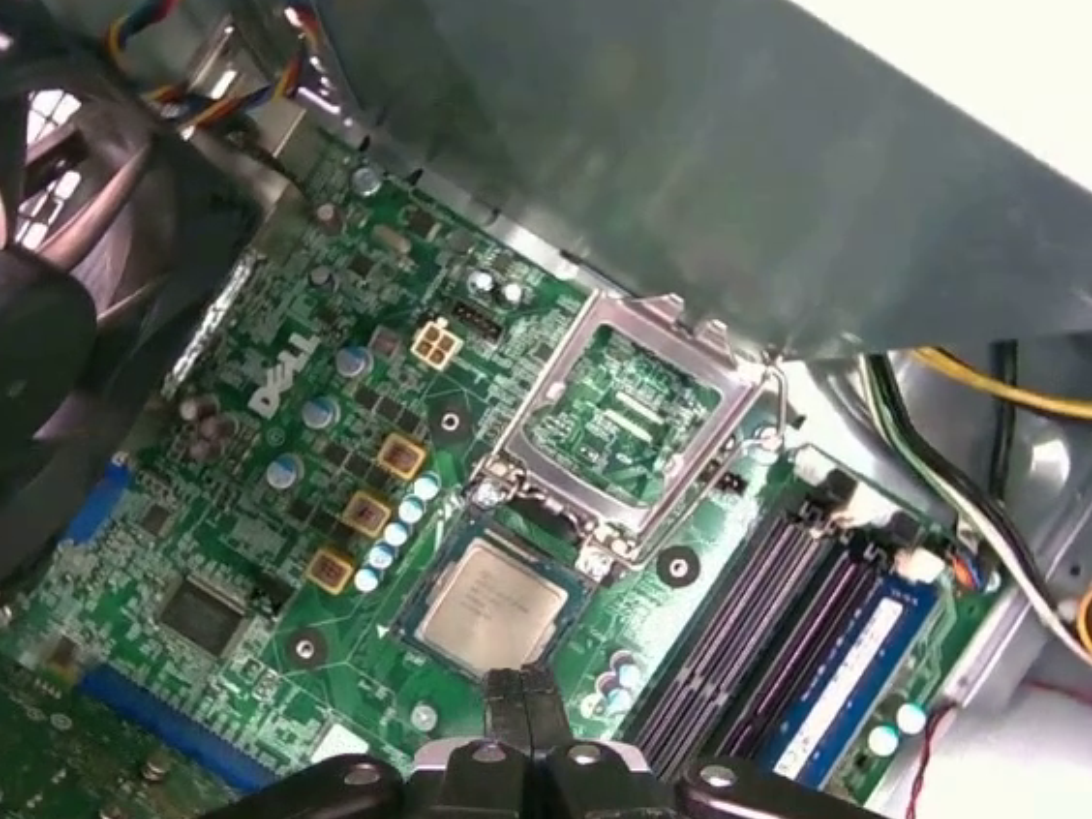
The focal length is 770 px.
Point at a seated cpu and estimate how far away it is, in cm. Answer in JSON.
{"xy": [492, 608], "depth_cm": 20.7}
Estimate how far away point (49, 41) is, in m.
0.082
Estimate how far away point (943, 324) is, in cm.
11.6
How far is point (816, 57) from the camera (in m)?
0.077
